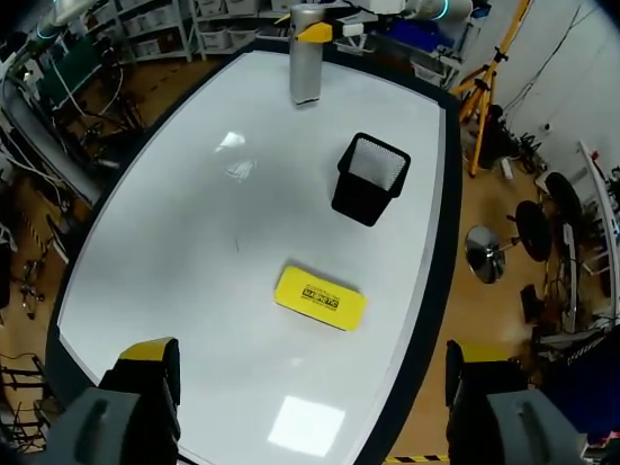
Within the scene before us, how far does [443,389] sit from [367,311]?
1.127m

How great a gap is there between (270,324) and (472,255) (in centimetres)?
135.9

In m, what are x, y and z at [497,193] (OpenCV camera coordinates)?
(1.441, -0.319, 1.386)

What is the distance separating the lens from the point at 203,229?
1.093 ft

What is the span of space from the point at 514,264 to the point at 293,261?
5.548 ft

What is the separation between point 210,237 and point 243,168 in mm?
128

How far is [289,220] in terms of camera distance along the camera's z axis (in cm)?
34.4

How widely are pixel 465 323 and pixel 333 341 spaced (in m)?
1.178

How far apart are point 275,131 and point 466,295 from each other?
1.291m

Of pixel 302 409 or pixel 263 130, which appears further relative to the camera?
pixel 263 130

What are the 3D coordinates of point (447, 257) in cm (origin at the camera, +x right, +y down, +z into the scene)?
(22.4, 3.9, 34.0)

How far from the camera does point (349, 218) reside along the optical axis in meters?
0.349

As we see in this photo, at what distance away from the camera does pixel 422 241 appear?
0.342m

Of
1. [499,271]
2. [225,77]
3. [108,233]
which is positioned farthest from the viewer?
[499,271]

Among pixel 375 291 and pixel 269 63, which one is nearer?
pixel 375 291

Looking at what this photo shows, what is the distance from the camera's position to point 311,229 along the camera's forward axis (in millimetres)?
341

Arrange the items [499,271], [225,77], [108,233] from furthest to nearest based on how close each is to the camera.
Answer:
[499,271]
[225,77]
[108,233]

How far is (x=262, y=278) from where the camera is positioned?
0.311m

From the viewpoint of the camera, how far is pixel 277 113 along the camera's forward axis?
1.415 ft

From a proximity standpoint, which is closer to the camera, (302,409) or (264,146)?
(302,409)

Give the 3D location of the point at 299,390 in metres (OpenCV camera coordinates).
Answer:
(-0.014, 0.202, 0.257)

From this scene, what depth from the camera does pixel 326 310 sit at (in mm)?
273

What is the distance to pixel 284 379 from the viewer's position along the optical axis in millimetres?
261
